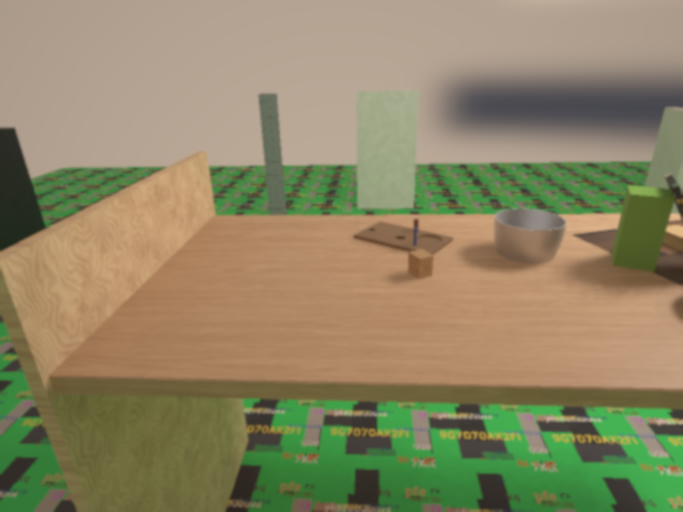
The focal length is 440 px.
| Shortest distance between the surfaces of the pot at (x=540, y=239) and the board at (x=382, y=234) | 83 mm |
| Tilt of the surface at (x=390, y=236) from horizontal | 1° |
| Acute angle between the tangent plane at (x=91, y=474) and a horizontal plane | 90° |
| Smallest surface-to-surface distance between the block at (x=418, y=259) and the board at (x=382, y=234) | 57 mm |
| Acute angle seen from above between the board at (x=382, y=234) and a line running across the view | 37° |
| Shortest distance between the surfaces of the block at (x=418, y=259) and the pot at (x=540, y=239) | 158 mm |
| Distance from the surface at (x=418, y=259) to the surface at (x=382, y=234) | 205 mm |
